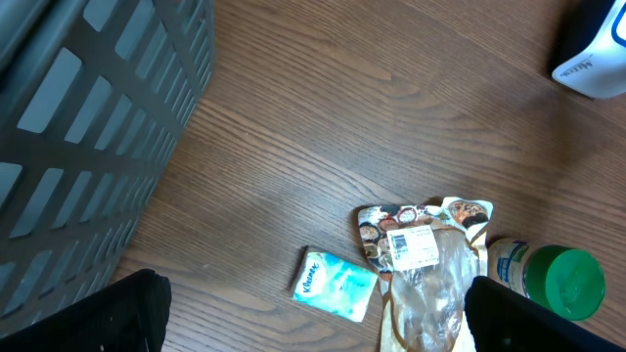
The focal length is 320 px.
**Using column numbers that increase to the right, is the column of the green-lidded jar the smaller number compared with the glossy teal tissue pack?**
No.

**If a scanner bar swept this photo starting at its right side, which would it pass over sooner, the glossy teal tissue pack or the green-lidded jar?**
The green-lidded jar.

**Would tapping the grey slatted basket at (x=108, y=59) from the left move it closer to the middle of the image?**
Yes.

